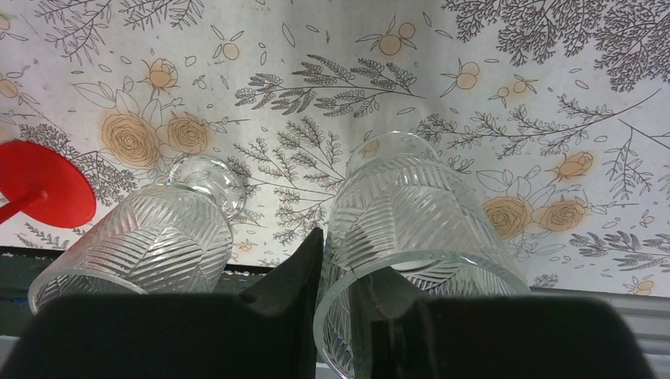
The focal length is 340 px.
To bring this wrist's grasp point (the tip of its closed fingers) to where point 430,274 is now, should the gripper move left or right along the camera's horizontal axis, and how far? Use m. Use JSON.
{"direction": "right", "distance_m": 0.036}

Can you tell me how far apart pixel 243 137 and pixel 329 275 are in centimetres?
14.6

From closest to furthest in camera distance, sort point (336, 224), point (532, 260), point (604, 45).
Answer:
1. point (336, 224)
2. point (604, 45)
3. point (532, 260)

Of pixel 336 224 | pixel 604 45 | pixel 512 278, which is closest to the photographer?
pixel 512 278

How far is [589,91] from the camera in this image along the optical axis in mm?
190

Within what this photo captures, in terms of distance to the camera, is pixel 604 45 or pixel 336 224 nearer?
pixel 336 224

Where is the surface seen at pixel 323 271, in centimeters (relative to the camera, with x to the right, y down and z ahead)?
(-0.5, 2.5, 10.9)

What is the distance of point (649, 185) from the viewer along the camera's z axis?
8.55 inches

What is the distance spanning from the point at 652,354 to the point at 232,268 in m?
0.376

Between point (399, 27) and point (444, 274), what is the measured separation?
12.9 cm

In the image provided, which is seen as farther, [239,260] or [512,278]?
[239,260]

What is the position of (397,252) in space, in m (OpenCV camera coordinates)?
(0.016, 0.016, 0.092)

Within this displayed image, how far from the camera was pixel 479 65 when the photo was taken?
0.613 ft

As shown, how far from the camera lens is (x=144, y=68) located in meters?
0.202

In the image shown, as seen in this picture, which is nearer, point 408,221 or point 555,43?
point 408,221

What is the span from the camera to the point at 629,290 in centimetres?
26.7

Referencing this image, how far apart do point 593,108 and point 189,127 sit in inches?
9.64

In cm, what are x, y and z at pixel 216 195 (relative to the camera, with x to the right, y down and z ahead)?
(-8.6, 0.1, 24.1)

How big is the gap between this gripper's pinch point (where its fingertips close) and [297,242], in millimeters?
122

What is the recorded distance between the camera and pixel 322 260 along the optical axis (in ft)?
0.375

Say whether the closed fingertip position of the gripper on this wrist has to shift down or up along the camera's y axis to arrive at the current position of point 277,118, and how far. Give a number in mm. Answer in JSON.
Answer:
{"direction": "up", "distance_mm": 65}

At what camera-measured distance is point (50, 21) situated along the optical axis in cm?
19.2

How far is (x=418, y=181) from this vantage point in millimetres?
123

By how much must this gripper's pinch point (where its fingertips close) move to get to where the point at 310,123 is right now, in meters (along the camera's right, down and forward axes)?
(-0.016, -0.062, 0.063)

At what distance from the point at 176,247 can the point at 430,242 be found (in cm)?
11.7

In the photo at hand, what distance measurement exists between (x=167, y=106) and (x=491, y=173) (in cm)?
21.1

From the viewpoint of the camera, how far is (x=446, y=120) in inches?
8.06
